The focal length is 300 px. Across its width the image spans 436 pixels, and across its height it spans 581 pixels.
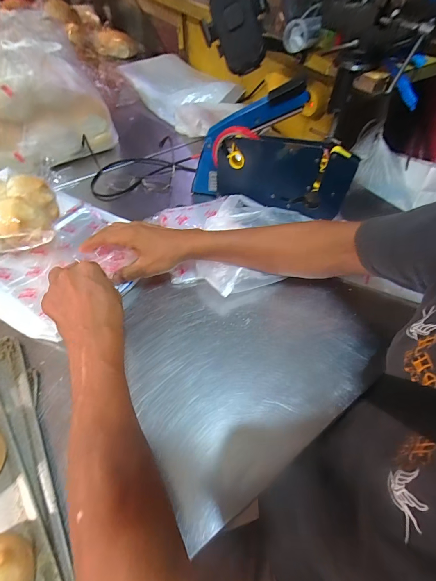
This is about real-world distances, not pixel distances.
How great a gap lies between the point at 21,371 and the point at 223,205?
0.377 metres

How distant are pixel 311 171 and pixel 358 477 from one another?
39.3 centimetres

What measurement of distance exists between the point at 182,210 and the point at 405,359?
0.398 metres

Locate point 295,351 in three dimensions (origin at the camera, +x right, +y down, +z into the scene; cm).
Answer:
(10.3, 8.1, 39.3)

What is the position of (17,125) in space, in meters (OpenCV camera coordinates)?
(-0.347, -0.284, 0.510)

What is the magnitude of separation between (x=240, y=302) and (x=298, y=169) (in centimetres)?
21.8

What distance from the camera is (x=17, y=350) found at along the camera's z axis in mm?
373

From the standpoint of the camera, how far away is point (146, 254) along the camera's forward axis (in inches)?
16.06

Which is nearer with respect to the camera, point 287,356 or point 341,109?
point 287,356

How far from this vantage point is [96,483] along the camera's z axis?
0.217 metres

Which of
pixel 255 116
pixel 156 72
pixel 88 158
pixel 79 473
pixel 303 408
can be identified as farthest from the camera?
pixel 156 72

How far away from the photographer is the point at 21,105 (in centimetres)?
49.3

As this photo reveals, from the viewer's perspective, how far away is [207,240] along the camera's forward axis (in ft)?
1.375

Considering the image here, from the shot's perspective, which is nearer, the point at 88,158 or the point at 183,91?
the point at 88,158

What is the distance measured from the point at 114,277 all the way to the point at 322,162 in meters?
0.343

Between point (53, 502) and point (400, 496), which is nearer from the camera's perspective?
point (400, 496)

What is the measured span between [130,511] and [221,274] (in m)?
0.285

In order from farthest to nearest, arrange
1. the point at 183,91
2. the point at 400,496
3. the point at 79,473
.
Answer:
1. the point at 183,91
2. the point at 79,473
3. the point at 400,496

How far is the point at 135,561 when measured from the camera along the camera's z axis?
0.597 ft

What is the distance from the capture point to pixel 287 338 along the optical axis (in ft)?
1.328

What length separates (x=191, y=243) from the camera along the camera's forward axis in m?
0.415

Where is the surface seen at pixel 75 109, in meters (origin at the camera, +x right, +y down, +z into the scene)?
(-0.262, -0.332, 0.543)

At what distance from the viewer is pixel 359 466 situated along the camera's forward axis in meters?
0.305
